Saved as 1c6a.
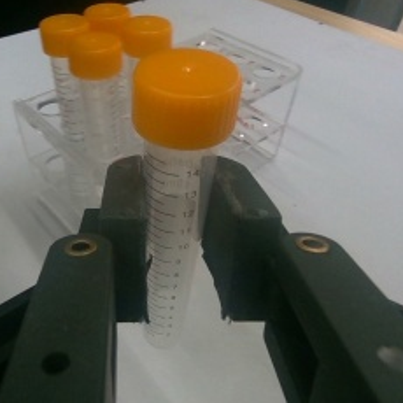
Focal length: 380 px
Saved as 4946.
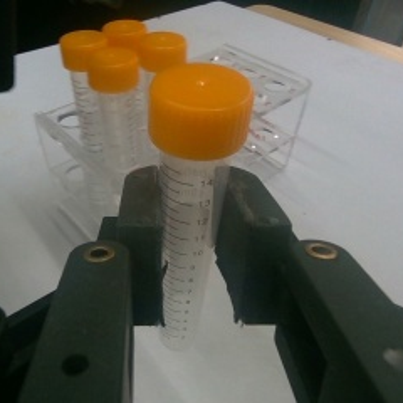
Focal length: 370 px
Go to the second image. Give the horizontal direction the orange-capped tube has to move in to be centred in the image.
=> Right
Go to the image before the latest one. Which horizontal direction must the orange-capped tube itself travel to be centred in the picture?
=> Right
